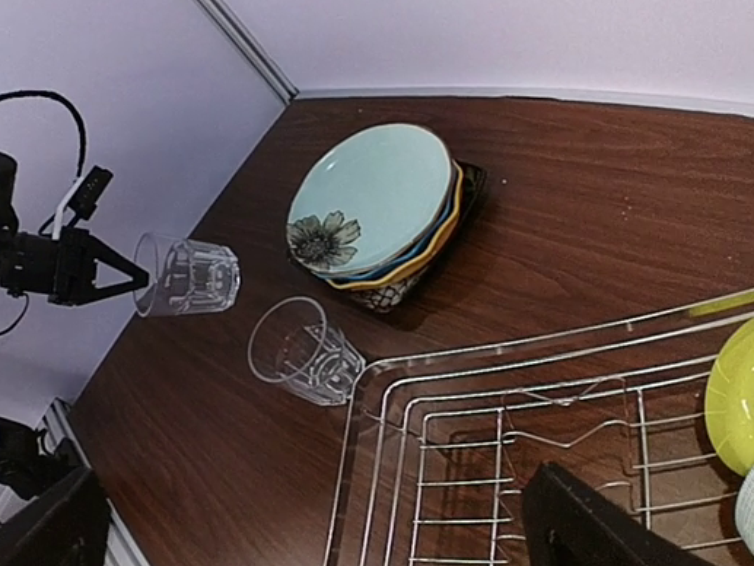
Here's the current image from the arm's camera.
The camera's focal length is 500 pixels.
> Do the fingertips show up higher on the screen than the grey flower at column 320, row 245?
No.
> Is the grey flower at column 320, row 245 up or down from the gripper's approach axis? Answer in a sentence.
In the end effector's frame, pointing straight at the grey flower at column 320, row 245 requires the gripper to move down.
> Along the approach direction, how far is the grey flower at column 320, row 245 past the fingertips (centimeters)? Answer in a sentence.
For the fingertips to be even with the grey flower at column 320, row 245, the arm must advance 41.4 cm.
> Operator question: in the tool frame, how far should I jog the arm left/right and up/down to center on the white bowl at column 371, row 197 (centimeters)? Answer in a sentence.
The in-plane displacement from the gripper axis to the white bowl at column 371, row 197 amounts to 6.3 cm to the right and 8.3 cm down.
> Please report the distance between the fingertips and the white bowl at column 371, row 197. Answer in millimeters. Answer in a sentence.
The separation between the fingertips and the white bowl at column 371, row 197 measures 447 mm.
